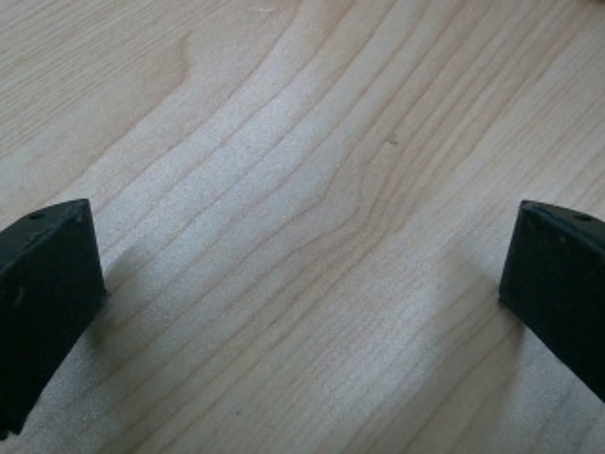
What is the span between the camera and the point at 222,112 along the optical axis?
0.111 m

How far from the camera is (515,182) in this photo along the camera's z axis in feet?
0.362

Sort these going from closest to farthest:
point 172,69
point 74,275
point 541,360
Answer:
point 74,275 → point 541,360 → point 172,69

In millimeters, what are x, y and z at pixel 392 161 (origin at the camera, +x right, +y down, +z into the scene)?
(23, -17, 109)

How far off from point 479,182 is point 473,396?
0.052 meters

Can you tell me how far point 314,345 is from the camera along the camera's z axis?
90 millimetres

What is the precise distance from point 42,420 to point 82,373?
0.011 metres

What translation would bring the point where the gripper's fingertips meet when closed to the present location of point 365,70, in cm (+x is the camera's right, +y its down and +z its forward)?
(1.7, -5.2, 0.8)

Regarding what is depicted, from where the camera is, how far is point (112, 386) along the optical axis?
82mm

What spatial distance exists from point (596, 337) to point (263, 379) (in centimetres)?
6.0

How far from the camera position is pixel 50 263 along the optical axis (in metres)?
0.064

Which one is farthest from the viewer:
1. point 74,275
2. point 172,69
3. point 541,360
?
point 172,69

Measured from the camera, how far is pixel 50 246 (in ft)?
0.210

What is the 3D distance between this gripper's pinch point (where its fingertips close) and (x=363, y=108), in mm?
42

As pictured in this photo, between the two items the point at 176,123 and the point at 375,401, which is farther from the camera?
the point at 176,123

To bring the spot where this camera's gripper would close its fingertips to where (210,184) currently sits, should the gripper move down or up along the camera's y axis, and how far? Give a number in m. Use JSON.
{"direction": "up", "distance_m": 0.017}

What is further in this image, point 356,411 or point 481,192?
point 481,192

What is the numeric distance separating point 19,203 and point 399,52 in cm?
11.3

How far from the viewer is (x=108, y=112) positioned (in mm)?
108

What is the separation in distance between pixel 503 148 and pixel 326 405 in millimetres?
81

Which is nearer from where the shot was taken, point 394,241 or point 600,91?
point 394,241

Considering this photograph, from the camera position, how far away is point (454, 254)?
10.1 centimetres

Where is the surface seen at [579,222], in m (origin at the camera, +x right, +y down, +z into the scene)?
(0.048, -0.001, 0.075)

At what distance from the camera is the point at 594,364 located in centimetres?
7.0

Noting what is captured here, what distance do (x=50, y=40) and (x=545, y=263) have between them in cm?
14.1

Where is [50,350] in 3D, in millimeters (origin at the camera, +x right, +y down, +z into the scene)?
(-41, 20, 64)

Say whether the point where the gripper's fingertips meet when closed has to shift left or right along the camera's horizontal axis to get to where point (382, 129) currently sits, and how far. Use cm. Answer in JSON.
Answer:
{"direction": "right", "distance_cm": 2.0}
